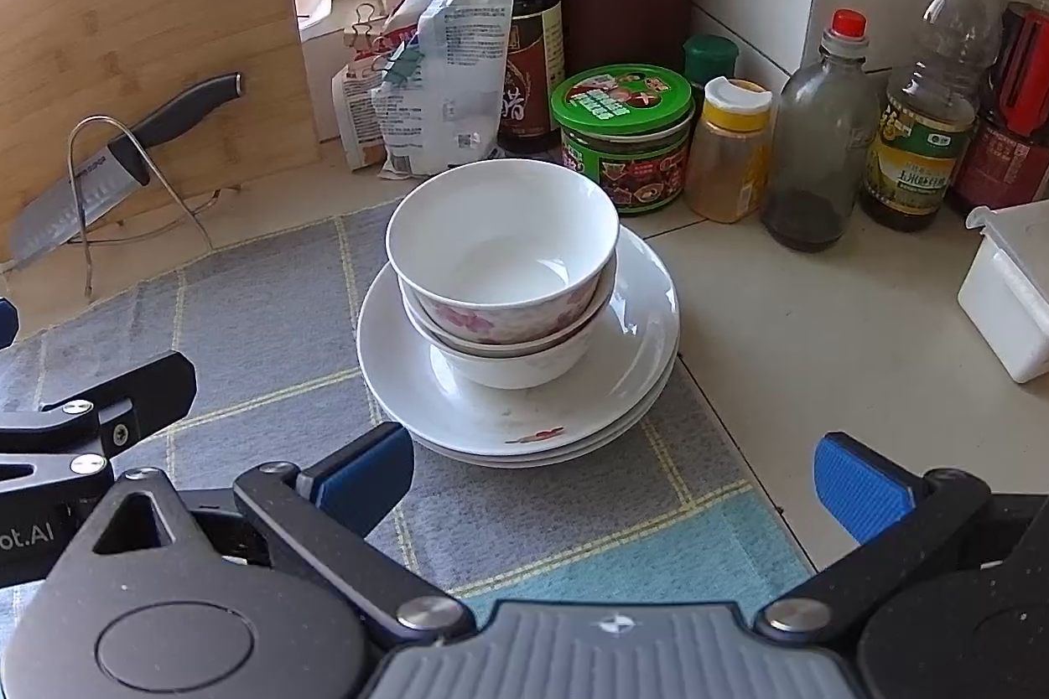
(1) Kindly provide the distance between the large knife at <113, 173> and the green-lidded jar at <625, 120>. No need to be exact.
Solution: Around 41 cm, point to point.
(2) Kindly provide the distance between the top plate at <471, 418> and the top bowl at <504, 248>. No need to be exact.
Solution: Around 9 cm, point to point.
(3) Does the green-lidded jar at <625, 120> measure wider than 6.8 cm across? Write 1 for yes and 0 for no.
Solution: 1
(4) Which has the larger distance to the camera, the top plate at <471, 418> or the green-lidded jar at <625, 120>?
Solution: The green-lidded jar lies farther out.
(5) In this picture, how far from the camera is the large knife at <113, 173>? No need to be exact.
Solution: Roughly 37 cm from the viewpoint.
